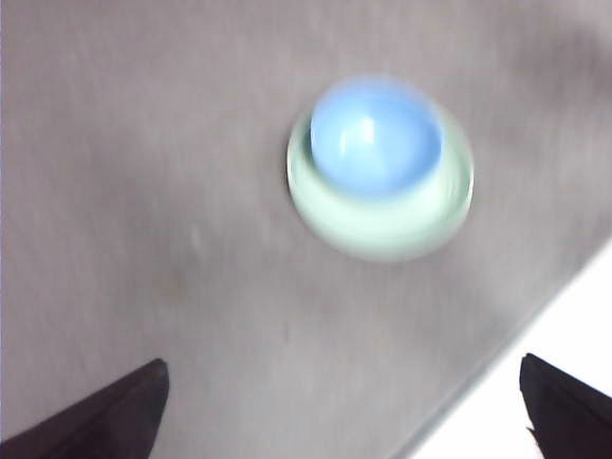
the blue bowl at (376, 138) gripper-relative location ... 33 mm to the right, 5 mm up and 448 mm forward
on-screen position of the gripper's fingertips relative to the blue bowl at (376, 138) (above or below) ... Below
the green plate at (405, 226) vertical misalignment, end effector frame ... 79 mm down
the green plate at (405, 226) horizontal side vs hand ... Right
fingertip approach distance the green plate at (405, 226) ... 381 mm
